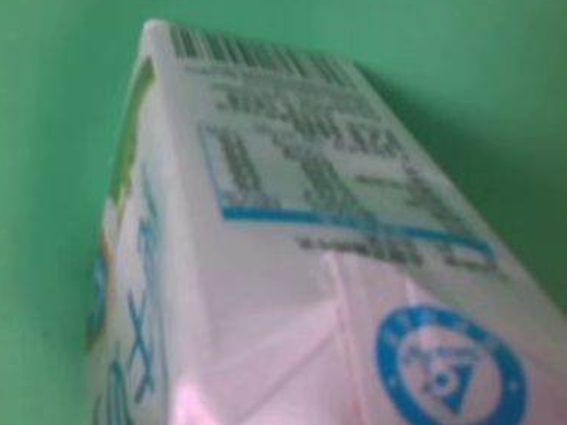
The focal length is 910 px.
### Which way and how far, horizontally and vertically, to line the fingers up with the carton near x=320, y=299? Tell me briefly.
Move 8mm right and 28mm up to align with the carton near x=320, y=299.

